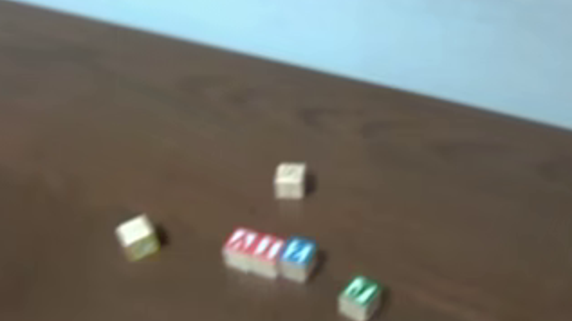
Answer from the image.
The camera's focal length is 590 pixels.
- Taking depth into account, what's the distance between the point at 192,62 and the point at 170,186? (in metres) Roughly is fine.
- 0.28 m
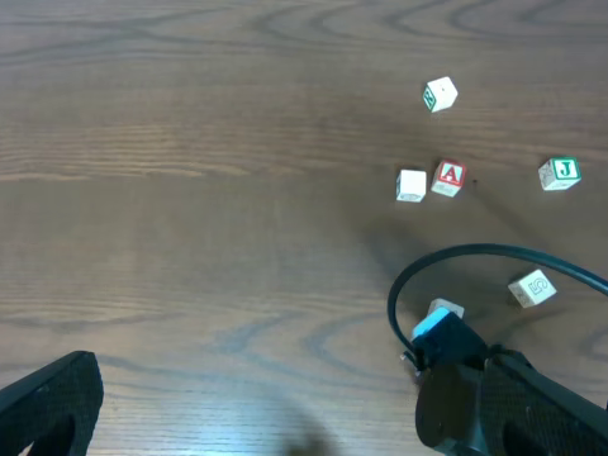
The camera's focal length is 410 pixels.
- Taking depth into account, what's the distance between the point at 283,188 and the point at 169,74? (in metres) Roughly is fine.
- 0.25 m
